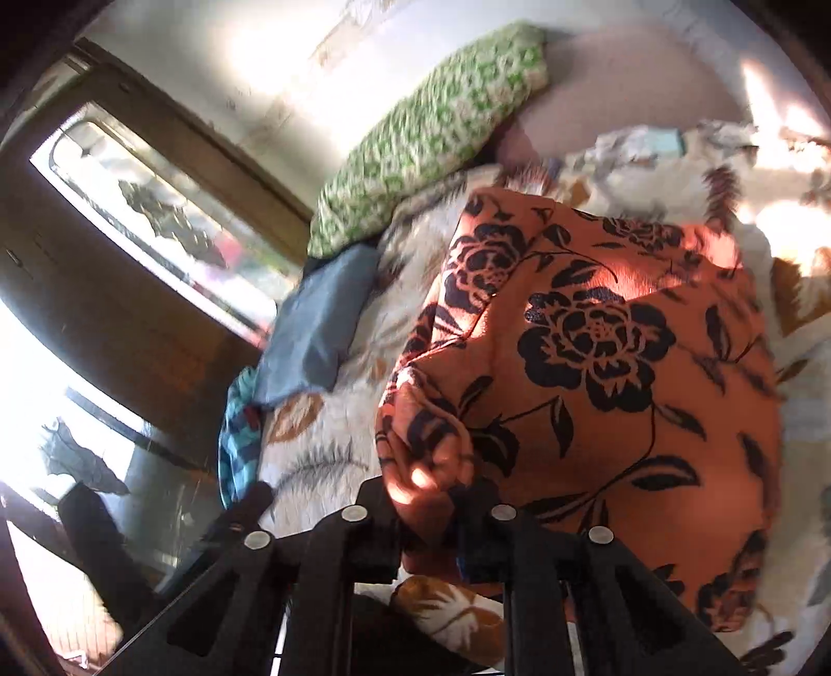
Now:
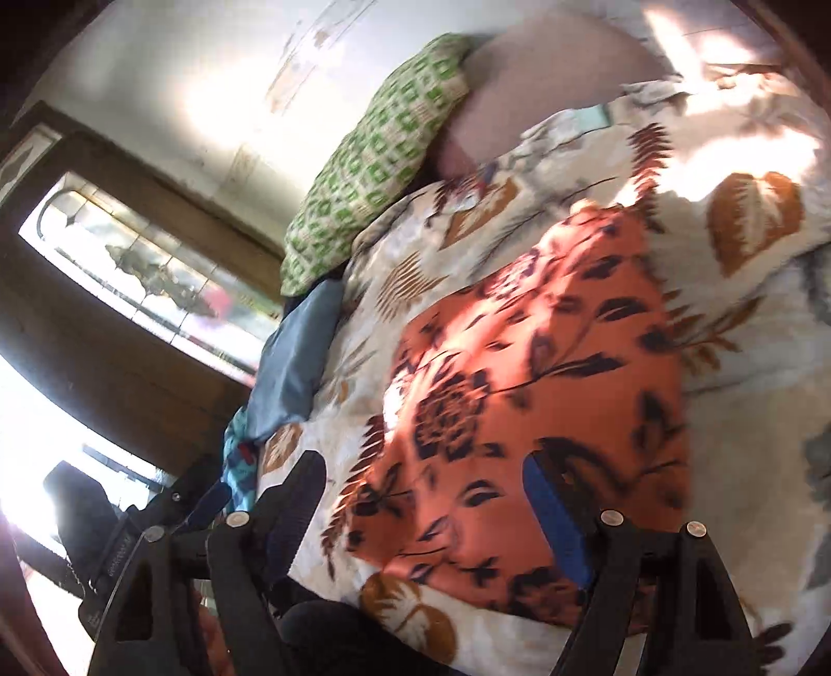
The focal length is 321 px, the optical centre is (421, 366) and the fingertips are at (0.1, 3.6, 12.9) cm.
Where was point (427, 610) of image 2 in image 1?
[478, 613]
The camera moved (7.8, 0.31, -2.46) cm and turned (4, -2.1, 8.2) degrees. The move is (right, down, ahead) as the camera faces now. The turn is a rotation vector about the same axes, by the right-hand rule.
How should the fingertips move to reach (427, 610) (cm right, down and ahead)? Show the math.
In image 1: (478, 613)
Lens distortion: too large to triangulate
Depth ≈ 20.6 cm
Right of the camera ≈ 0.5 cm
Down from the camera ≈ 19.9 cm
From the fingertips = (right, down, depth) - fingertips = (0.5, 19.9, 20.6) - (0.1, 3.6, 12.9) = (0.4, 16.3, 7.7) cm
Between the fingers? no
